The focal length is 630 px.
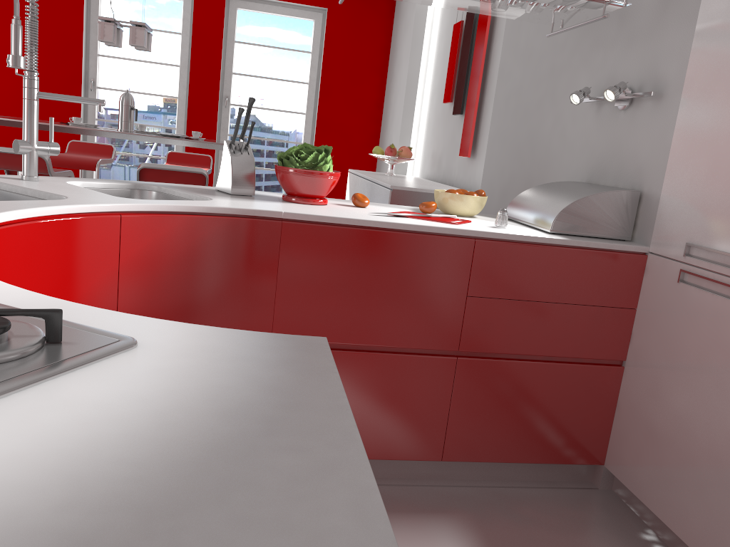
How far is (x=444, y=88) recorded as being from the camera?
17.3 ft

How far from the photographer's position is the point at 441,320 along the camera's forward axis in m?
2.01

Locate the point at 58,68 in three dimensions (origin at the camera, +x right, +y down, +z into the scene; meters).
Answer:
(-2.95, -1.98, 6.08)

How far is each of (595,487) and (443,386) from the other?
721 millimetres

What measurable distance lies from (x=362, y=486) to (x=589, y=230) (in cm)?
190

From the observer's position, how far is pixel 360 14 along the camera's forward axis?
6.43 m

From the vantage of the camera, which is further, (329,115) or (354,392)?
(329,115)

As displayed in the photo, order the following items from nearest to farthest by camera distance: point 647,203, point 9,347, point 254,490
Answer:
1. point 254,490
2. point 9,347
3. point 647,203

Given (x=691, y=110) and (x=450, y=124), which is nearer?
(x=691, y=110)

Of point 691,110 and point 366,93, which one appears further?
point 366,93

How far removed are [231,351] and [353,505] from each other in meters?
0.28

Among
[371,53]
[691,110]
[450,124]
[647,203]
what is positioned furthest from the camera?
[371,53]

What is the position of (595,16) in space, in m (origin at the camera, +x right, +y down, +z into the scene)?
(0.80, -0.89, 2.18)

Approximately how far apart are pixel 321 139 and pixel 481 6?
4.51 metres

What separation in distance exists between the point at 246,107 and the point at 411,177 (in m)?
2.24

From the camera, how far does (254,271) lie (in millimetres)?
1872

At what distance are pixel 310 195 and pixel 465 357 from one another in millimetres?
745

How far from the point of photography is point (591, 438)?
2.20 metres

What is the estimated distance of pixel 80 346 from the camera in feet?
1.91

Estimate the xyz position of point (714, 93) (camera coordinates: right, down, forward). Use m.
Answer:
(1.02, -0.52, 1.84)

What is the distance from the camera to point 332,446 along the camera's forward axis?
0.46 metres

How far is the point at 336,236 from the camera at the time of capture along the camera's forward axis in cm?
189

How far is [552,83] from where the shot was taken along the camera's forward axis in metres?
2.86
